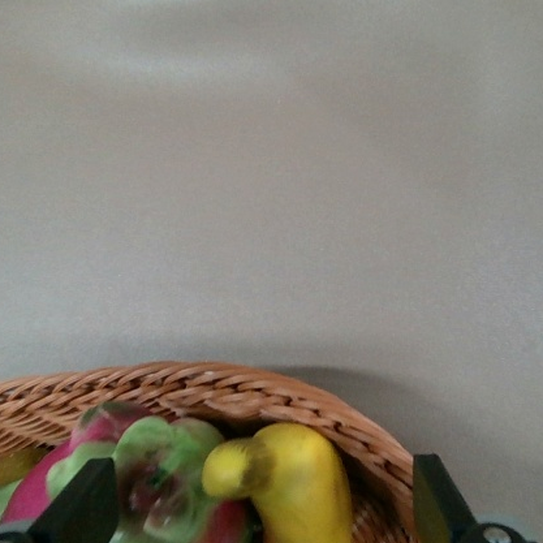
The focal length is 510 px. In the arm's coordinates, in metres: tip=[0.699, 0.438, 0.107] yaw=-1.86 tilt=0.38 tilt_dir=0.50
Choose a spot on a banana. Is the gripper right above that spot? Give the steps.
Banana: at (288, 469)
Going straight down, the gripper lands at: (265, 466)
Error right in the picture: about 0.001 m
Error up in the picture: about -0.005 m
Picture right, in the arm's axes = (cos(yaw), sin(yaw)) = (cos(-1.86), sin(-1.86)) = (-0.285, -0.958)
Picture up, in the arm's axes = (-sin(yaw), cos(yaw)) = (0.958, -0.285)
Move = error right * picture right + error up * picture up = 0.001 * (-0.285, -0.958) + (-0.005) * (0.958, -0.285) = (-0.005, 0.000) m
Goal = tip + move = (0.699, 0.438) + (-0.005, 0.000) = (0.694, 0.438) m
Distance to move = sqrt((-0.005)^2 + 0.000^2) = 0.005 m
Lined up (within 0.02 m)? 0.005 < 0.02, so yes
